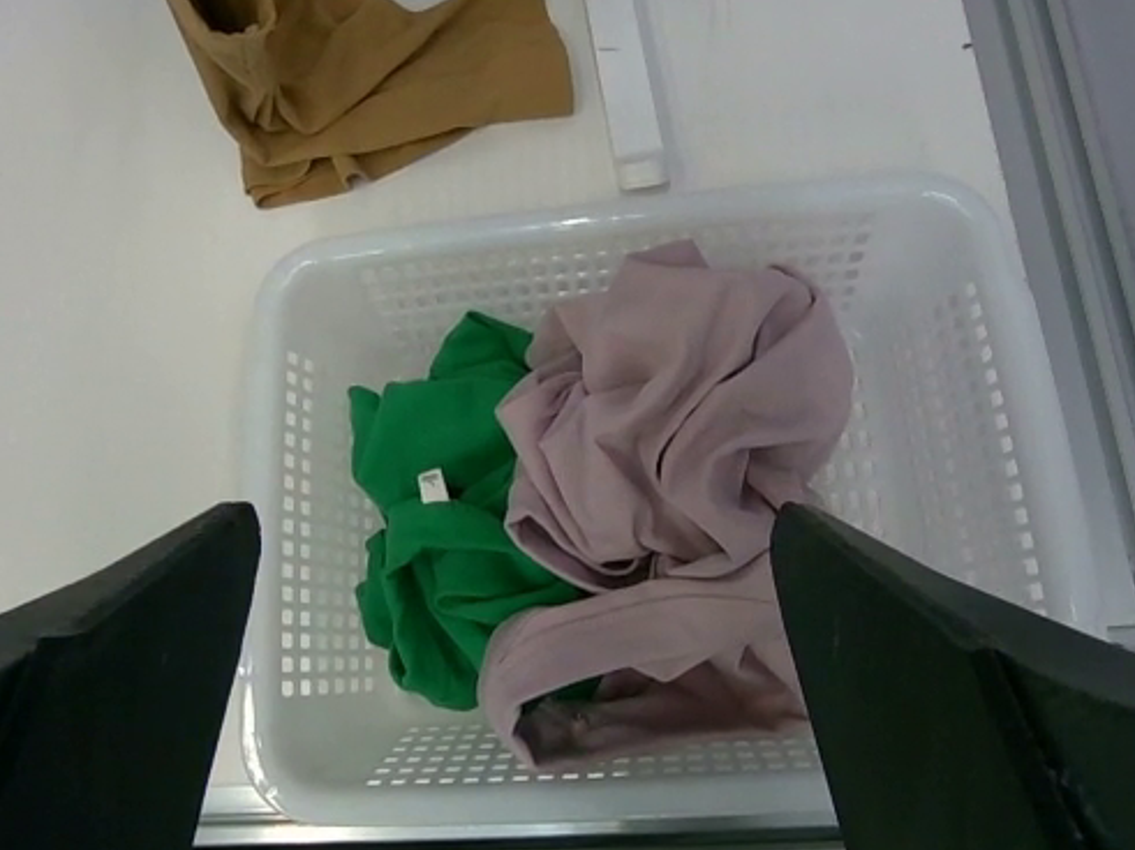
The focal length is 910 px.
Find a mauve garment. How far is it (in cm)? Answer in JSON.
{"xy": [680, 407], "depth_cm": 37.0}
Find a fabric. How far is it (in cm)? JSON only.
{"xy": [336, 84], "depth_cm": 55.2}
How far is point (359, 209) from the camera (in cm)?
56.6
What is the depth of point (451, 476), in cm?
42.1
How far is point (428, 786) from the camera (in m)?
0.37
